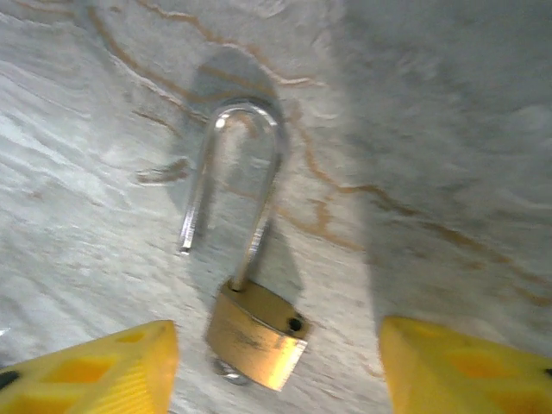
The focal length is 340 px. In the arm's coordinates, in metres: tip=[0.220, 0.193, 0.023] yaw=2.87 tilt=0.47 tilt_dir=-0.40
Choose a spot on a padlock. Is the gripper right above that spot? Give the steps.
Padlock: at (257, 334)
Where the gripper would land: (283, 331)
Offset right in the image ≈ -0.006 m
Offset up in the image ≈ -0.003 m
Image right, in the arm's axes = (cos(yaw), sin(yaw)) = (cos(2.87), sin(2.87)) = (-0.963, 0.268)
Image up, in the arm's axes = (-sin(yaw), cos(yaw)) = (-0.268, -0.963)
Move = offset right * image right + offset up * image up = -0.006 * (-0.963, 0.268) + (-0.003) * (-0.268, -0.963) = (0.007, 0.001) m
Goal = tip + move = (0.220, 0.193) + (0.007, 0.001) = (0.227, 0.194) m
Length of the move = sqrt(0.007^2 + 0.001^2) = 0.007 m
Lined up (within 0.02 m)? 0.007 < 0.02, so yes
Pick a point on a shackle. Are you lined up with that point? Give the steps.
Shackle: at (267, 118)
Where the gripper would land: (283, 331)
Offset right in the image ≈ -0.008 m
Offset up in the image ≈ 0.057 m
Image right, in the arm's axes = (cos(yaw), sin(yaw)) = (cos(2.87), sin(2.87)) = (-0.963, 0.268)
Image up, in the arm's axes = (-sin(yaw), cos(yaw)) = (-0.268, -0.963)
Move = offset right * image right + offset up * image up = -0.008 * (-0.963, 0.268) + 0.057 * (-0.268, -0.963) = (-0.008, -0.057) m
Goal = tip + move = (0.220, 0.193) + (-0.008, -0.057) = (0.212, 0.136) m
Length of the move = sqrt((-0.008)^2 + (-0.057)^2) = 0.058 m
Lined up (within 0.02 m)? 0.058 >= 0.02, so no
